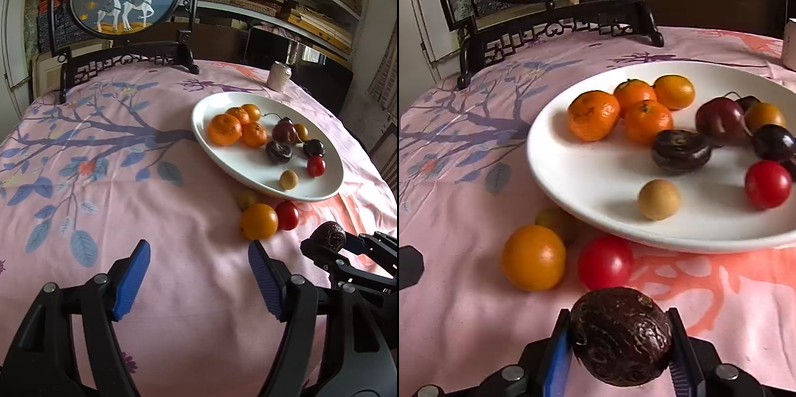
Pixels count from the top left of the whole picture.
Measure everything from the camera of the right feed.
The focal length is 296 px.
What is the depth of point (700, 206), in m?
0.18
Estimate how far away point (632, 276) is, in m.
0.16
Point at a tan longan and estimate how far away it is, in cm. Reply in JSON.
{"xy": [659, 199], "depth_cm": 16.2}
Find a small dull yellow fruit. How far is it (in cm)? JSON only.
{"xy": [556, 222], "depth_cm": 16.6}
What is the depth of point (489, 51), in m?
0.45
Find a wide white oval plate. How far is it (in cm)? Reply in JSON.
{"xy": [577, 179], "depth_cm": 20.3}
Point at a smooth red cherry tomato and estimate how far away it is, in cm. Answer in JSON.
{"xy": [605, 263], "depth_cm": 14.2}
